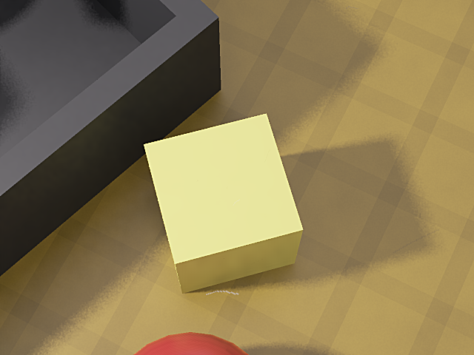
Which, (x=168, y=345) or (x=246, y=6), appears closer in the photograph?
(x=168, y=345)

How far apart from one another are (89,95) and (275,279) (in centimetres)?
13.0

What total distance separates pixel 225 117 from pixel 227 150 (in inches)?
2.81

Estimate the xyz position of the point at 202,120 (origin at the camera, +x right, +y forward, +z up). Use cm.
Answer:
(-1.8, 46.4, 3.0)

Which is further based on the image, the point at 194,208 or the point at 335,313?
the point at 335,313

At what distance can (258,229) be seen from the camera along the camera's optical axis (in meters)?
0.383

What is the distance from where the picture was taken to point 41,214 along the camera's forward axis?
41.6 cm

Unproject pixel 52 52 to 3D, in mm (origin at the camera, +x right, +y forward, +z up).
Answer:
(-100, 475, 68)

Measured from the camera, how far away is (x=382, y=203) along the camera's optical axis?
0.449m

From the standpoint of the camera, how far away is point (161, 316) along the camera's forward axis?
1.405 ft

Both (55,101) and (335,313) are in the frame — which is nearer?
(335,313)

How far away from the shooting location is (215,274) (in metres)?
0.414

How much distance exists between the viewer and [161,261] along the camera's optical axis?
43.8cm

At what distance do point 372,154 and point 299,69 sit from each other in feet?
0.203

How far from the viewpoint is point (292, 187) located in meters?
0.451

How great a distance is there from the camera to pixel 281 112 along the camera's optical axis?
466 mm

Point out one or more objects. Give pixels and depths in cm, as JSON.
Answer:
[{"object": "block", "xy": [224, 203], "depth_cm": 38.8}]

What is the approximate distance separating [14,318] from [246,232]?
0.423 feet
